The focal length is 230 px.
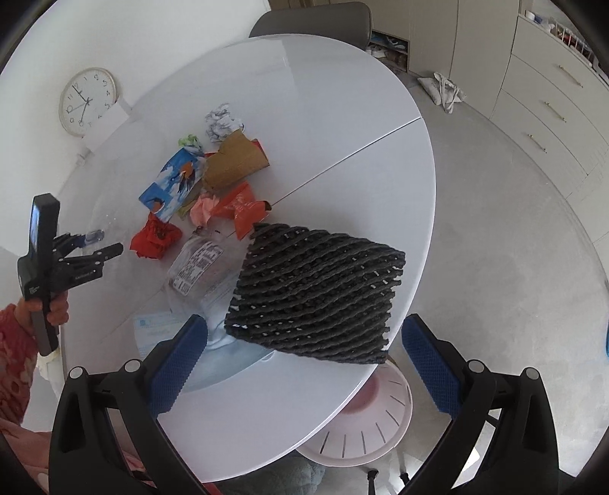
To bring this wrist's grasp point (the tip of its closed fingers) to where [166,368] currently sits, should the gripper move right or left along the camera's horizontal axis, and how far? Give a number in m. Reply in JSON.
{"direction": "left", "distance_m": 0.053}

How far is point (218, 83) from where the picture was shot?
1.390 feet

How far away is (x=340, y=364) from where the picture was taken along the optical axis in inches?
7.46

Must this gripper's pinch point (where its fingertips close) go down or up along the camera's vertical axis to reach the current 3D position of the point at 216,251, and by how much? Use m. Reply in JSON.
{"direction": "up", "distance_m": 0.036}

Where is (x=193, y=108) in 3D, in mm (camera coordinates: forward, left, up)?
(399, 239, 308)

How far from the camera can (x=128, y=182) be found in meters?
0.361

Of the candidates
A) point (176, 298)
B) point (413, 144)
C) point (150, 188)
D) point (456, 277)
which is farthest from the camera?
point (456, 277)

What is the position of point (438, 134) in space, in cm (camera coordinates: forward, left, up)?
(112.2, -80.9, 70.0)

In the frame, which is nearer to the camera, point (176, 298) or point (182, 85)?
point (176, 298)

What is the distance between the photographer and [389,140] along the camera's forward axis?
262 mm

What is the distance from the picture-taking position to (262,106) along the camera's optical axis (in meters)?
0.339

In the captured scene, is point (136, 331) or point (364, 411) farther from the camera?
point (364, 411)

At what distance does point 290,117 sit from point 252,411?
0.381 m

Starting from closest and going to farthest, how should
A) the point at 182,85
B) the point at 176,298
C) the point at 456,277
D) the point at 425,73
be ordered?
the point at 176,298 < the point at 182,85 < the point at 456,277 < the point at 425,73

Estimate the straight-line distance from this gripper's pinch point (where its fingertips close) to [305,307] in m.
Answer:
0.043

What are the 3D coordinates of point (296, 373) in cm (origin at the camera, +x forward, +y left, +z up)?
(19.4, 0.7, -11.2)

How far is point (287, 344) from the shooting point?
0.547 ft

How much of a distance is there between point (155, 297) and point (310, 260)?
0.709 feet

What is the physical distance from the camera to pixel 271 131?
1.009ft

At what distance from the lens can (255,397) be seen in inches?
7.57

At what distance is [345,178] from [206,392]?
281mm

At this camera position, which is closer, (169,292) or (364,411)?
(169,292)

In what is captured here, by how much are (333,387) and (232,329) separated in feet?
0.338

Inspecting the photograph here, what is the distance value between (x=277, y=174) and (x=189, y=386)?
0.256 metres

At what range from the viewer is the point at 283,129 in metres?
0.305

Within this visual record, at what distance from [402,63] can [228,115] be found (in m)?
2.009

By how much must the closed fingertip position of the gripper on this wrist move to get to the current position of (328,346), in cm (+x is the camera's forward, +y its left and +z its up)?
(3.6, -1.7, -3.5)
